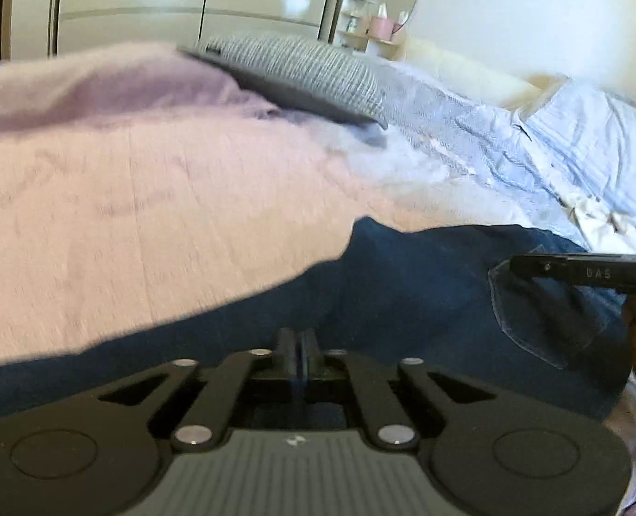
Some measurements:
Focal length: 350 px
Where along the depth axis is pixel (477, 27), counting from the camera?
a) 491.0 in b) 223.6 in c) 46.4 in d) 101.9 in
c) 46.4 in
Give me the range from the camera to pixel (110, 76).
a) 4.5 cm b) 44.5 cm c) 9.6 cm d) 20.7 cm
b) 44.5 cm
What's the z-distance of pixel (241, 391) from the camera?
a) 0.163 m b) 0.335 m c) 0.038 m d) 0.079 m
d) 0.079 m
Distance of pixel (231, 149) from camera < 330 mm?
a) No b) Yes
a) No
